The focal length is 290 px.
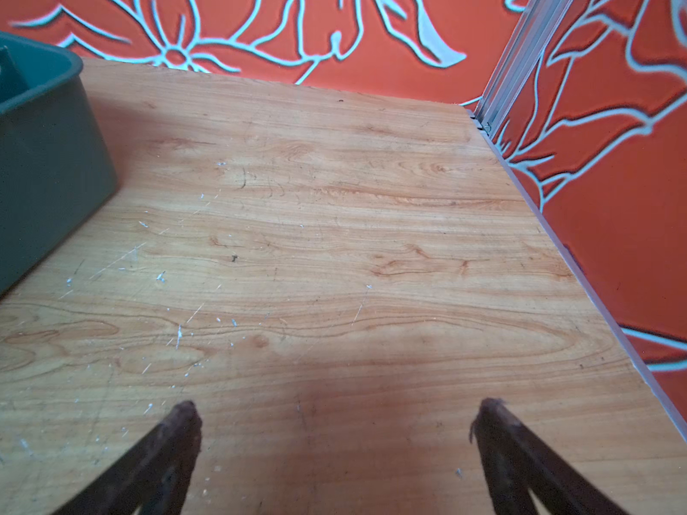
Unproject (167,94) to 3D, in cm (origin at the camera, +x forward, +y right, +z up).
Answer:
(32.0, -20.0, 17.4)

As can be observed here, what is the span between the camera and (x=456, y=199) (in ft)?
0.959

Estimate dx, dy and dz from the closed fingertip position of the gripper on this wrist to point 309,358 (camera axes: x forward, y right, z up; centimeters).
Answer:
(8.0, -1.8, -0.9)

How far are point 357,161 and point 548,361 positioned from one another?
0.228 meters

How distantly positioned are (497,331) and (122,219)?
284mm

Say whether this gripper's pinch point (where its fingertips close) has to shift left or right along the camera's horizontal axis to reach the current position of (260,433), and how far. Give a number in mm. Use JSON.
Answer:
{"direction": "left", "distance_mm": 40}

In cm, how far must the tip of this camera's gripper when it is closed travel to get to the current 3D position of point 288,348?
8.7

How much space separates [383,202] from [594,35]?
0.305 m

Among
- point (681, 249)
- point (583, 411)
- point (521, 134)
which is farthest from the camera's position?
point (521, 134)

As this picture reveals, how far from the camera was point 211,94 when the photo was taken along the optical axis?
1.089 ft

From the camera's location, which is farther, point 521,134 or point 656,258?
point 521,134

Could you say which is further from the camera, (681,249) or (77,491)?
(681,249)

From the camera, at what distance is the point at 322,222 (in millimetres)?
243

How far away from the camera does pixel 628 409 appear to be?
0.629 feet

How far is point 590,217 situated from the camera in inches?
12.69

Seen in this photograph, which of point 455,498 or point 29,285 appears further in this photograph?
point 29,285

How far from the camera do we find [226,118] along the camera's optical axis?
310 mm

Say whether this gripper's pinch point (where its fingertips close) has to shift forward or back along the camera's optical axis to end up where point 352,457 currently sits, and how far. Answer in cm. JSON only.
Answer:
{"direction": "forward", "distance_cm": 5.4}

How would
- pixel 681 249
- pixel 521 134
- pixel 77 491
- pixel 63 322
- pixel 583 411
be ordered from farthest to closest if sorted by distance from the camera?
pixel 521 134
pixel 681 249
pixel 583 411
pixel 63 322
pixel 77 491

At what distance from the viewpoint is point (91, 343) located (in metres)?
0.160

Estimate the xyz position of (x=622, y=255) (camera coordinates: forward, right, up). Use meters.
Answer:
(0.292, 0.277, 0.002)

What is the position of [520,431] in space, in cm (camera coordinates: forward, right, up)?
(7.8, 4.6, -4.3)

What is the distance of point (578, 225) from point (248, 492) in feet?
1.294

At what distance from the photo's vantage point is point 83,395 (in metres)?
0.145

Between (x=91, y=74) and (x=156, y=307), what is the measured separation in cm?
31.5

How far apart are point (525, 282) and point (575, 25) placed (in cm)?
32.0

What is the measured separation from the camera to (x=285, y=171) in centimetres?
27.5
